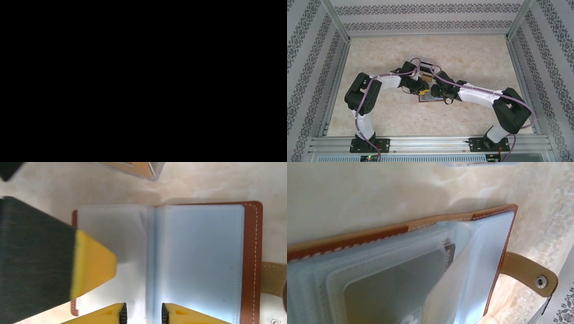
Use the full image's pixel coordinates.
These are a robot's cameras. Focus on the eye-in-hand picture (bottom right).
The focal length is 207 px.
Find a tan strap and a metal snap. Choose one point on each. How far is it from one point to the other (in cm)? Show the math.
Tan strap: at (523, 271), depth ≈ 16.5 cm
Metal snap: at (541, 280), depth ≈ 15.7 cm
Offset in the image plane ≈ 1.3 cm
Depth offset = 16.5 − 15.7 = 0.8 cm
Straight-line distance = √(offset in the image plane² + depth offset²) = √(1.3² + 0.8²) = 1.5 cm
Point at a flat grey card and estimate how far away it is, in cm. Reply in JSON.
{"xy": [376, 297], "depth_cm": 7.1}
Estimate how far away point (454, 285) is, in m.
0.110
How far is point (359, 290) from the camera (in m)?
0.065
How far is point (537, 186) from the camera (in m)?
0.176
